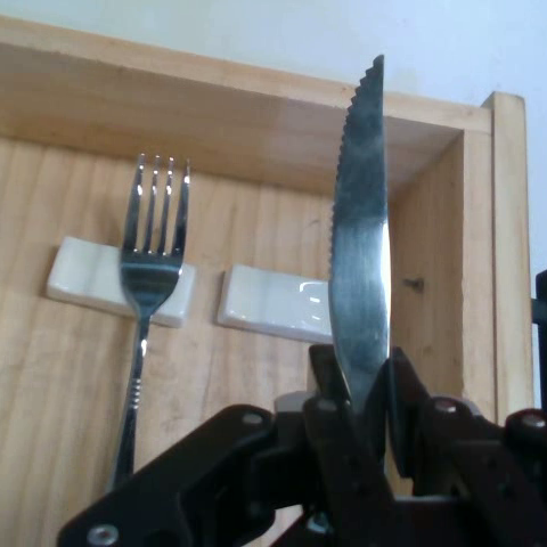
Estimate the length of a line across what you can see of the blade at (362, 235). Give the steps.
Physical span ≈ 1.4 cm
Endpoints: (332, 235), (388, 235)
Apparent span = 388 − 332 = 56 px
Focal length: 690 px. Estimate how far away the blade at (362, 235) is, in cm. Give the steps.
Distance from the camera = focal length × physical span ÷ apparent span = 690 × 1.4 ÷ 56 = 17.2 cm
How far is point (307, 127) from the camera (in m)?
0.354
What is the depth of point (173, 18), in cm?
47.3
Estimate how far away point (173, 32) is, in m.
0.469
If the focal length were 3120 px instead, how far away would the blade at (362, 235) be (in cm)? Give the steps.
Distance from the camera = focal length × physical span ÷ apparent span = 3120 × 1.4 ÷ 56 = 78.0 cm
